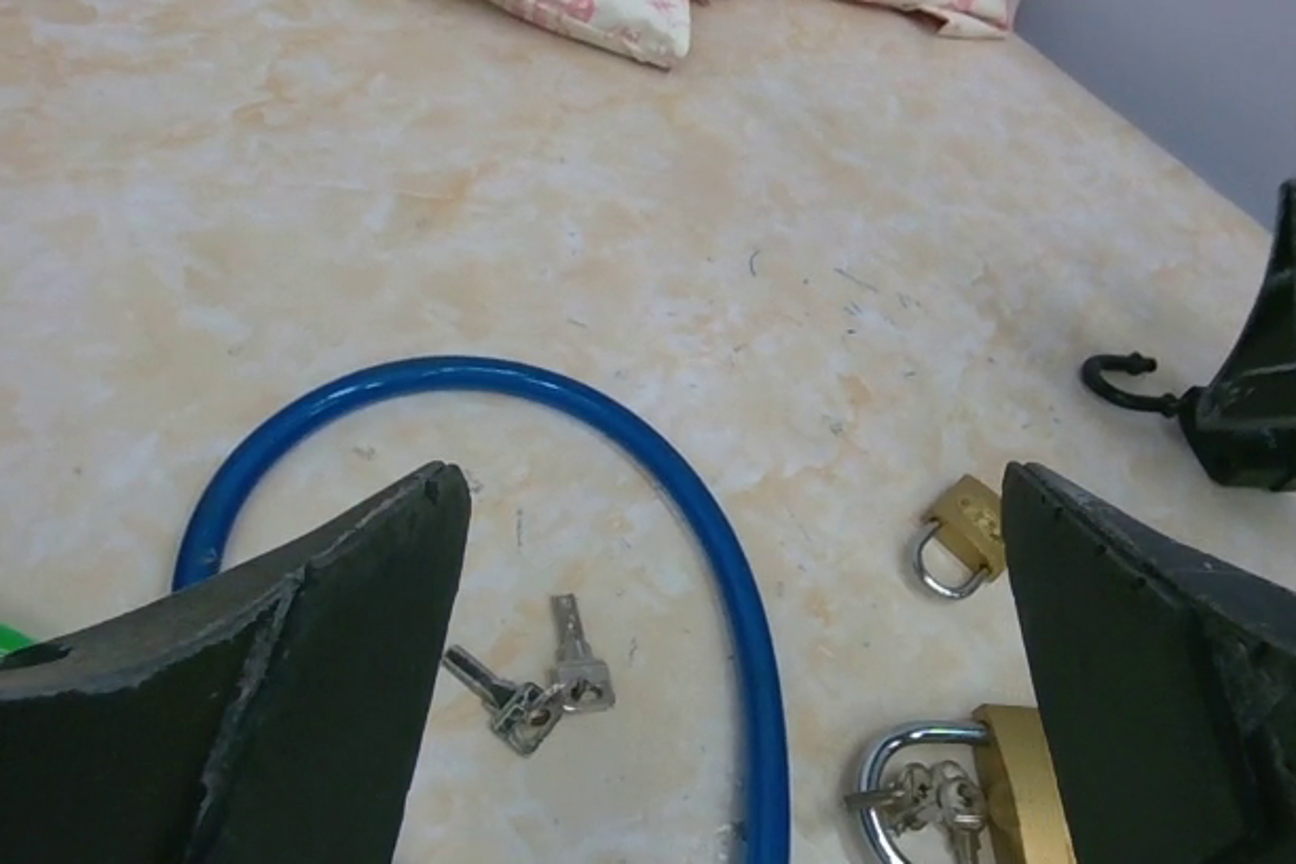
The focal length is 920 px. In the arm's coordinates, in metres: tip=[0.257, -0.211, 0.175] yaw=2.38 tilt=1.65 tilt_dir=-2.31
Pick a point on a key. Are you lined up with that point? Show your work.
Key: pixel (578, 672)
Going straight down, the gripper lands at: (572, 820)
Offset right in the image ≈ -0.004 m
Offset up in the image ≈ 0.042 m
Image right, in the arm's axes = (cos(yaw), sin(yaw)) = (cos(2.38), sin(2.38)) = (-0.724, 0.690)
Image up, in the arm's axes = (-sin(yaw), cos(yaw)) = (-0.690, -0.724)
Move = offset right × image right + offset up × image up = -0.004 × (-0.724, 0.690) + 0.042 × (-0.690, -0.724) = (-0.026, -0.033) m
New position = tip + move = (0.257, -0.211) + (-0.026, -0.033) = (0.231, -0.244) m
Distance to move = √((-0.026)² + (-0.033)²) = 0.042 m
Lined up (within 0.02 m)? 0.042 ≥ 0.02, so no
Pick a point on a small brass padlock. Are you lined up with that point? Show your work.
Small brass padlock: pixel (965, 514)
Going straight down, the gripper lands at: (572, 820)
Offset right in the image ≈ 0.141 m
Offset up in the image ≈ 0.126 m
Image right, in the arm's axes = (cos(yaw), sin(yaw)) = (cos(2.38), sin(2.38)) = (-0.724, 0.690)
Image up, in the arm's axes = (-sin(yaw), cos(yaw)) = (-0.690, -0.724)
Move = offset right × image right + offset up × image up = 0.141 × (-0.724, 0.690) + 0.126 × (-0.690, -0.724) = (-0.189, 0.006) m
New position = tip + move = (0.257, -0.211) + (-0.189, 0.006) = (0.068, -0.205) m
Distance to move = √((-0.189)² + 0.006²) = 0.189 m
Lined up (within 0.02 m)? 0.189 ≥ 0.02, so no
